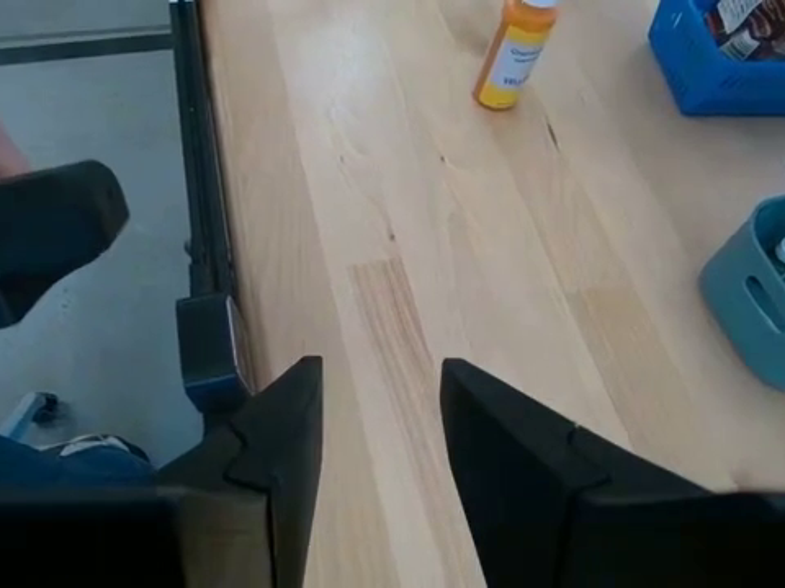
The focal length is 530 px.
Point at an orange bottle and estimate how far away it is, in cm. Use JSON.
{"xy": [530, 38], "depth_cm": 33.8}
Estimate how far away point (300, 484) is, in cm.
7.6
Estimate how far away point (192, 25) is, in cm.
41.2
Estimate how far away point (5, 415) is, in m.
1.085
